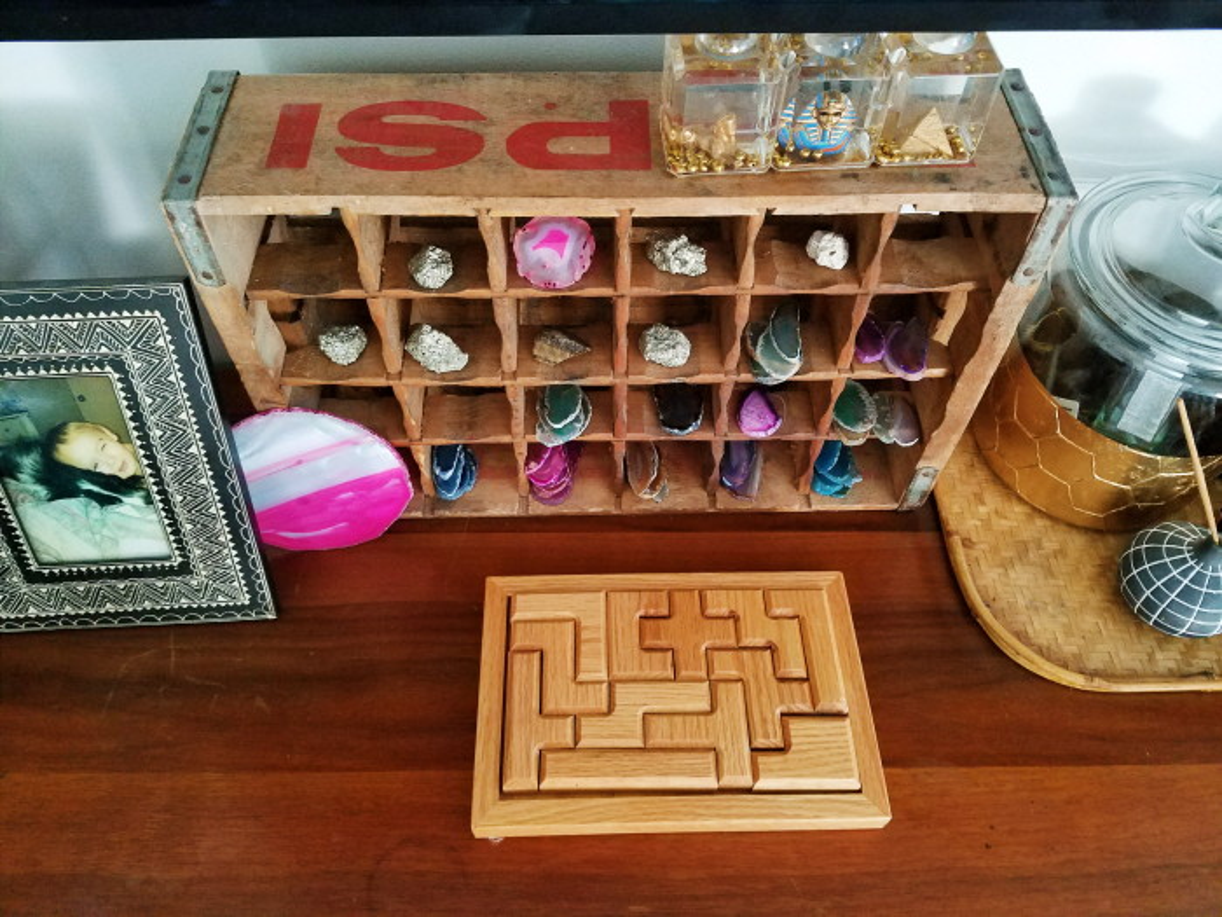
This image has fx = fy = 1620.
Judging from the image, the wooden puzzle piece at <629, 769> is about 3.5 inches long.
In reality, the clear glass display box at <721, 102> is 2.2 inches wide.
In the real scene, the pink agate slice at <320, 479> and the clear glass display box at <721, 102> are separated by 11.9 inches, point to point.
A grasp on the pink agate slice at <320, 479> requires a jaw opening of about 3.8 inches.
